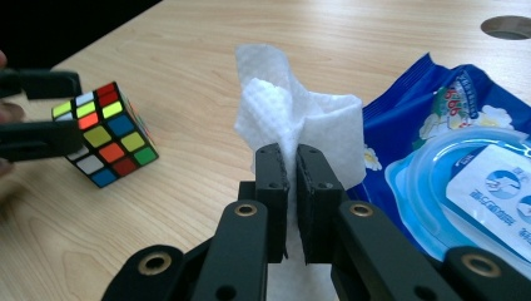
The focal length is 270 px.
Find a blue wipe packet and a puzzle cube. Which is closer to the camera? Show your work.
Blue wipe packet: at (441, 99), depth ~ 16.9 cm
Puzzle cube: at (117, 151), depth ~ 22.0 cm
Comparison: 16.9 < 22.0
Closer: blue wipe packet
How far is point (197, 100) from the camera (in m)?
0.292
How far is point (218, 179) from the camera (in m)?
0.217
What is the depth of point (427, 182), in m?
0.163
